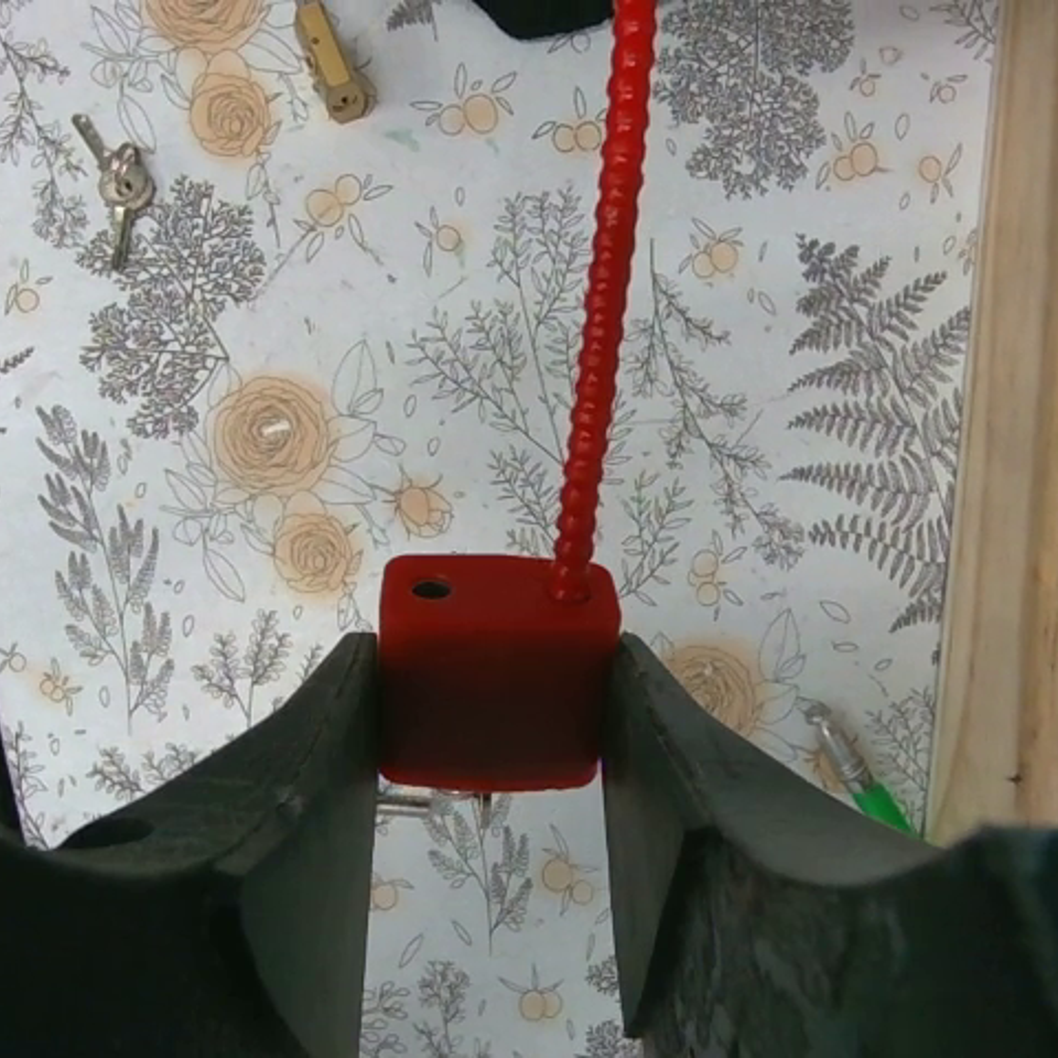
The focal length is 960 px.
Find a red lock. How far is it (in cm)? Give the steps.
Pixel: (494, 651)
Edges: (500, 556), (500, 790)
Apparent size = 790 - 556 = 234 px
Real size ~ 3.4 cm
Distance = focal length * real size / apparent size = 960 * 3.4 / 234 = 13.9 cm
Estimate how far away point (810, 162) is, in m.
0.32
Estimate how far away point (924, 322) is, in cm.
33.0
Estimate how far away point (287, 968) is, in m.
0.08
